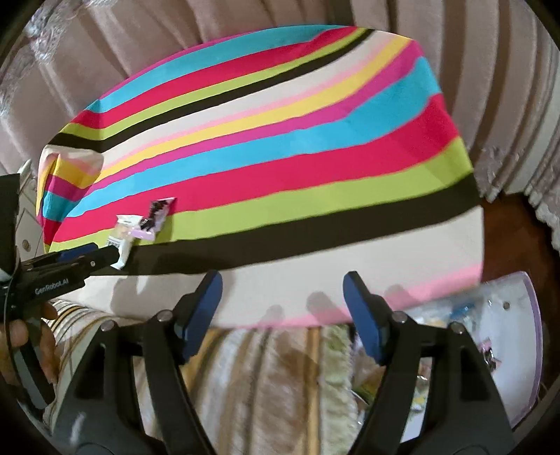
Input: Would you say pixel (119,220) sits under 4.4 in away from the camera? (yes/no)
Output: no
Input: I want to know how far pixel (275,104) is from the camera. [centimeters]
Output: I'd say 38.6 cm.
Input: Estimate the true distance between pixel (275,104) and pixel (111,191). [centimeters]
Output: I get 37.8 cm.
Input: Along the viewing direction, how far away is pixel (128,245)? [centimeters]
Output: I'd say 23.4 cm.
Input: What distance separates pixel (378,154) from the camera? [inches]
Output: About 10.7 in.
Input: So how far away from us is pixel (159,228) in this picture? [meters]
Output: About 0.252 m.
